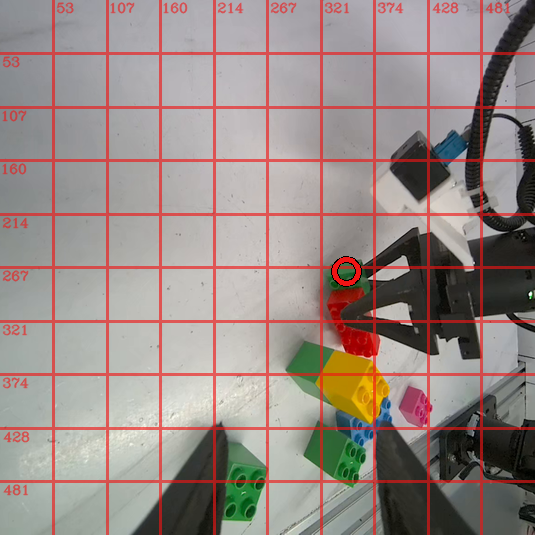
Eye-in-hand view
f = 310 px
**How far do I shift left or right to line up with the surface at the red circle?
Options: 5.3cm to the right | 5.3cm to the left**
5.3cm to the right

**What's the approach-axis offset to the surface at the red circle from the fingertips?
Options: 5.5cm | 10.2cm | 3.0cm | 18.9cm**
18.9cm

